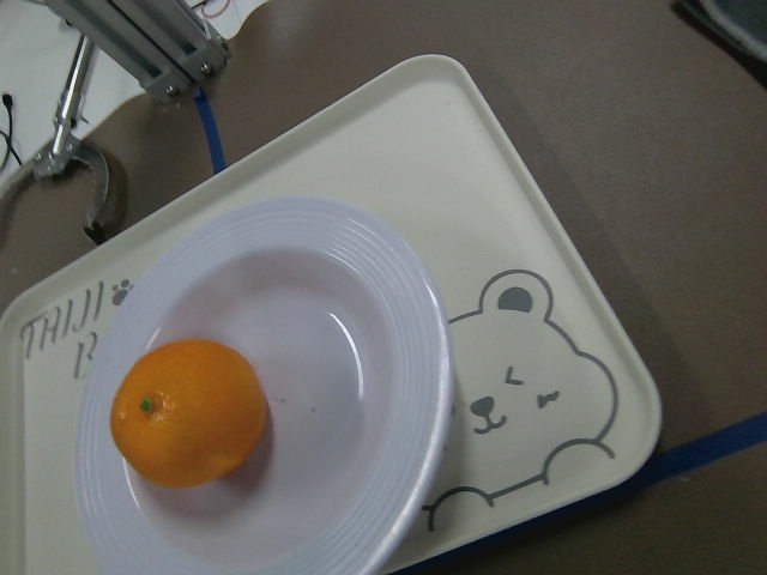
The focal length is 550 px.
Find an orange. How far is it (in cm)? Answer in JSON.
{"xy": [189, 410], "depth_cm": 23.2}
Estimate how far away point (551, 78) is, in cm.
31.4
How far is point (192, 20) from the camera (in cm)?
38.5
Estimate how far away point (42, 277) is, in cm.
41.0
